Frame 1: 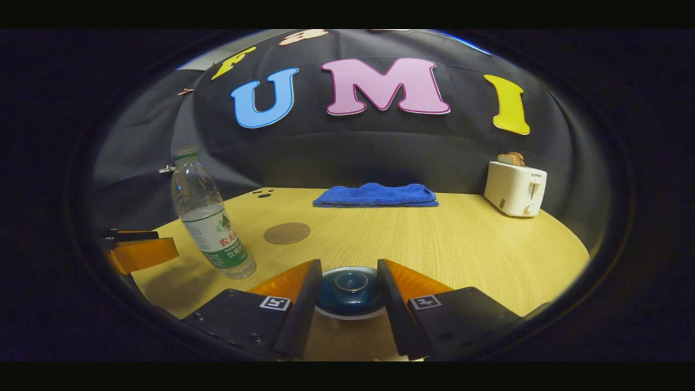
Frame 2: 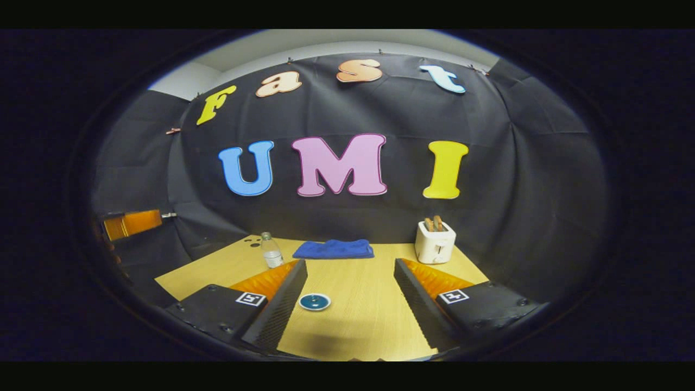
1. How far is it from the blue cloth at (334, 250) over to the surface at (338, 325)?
45.1 cm
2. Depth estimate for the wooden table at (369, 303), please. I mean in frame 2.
41.2 cm
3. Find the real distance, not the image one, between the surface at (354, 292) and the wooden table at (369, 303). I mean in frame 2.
7.9 cm
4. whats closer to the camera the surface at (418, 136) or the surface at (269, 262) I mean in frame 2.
the surface at (269, 262)
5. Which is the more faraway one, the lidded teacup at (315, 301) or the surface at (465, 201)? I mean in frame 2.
the surface at (465, 201)
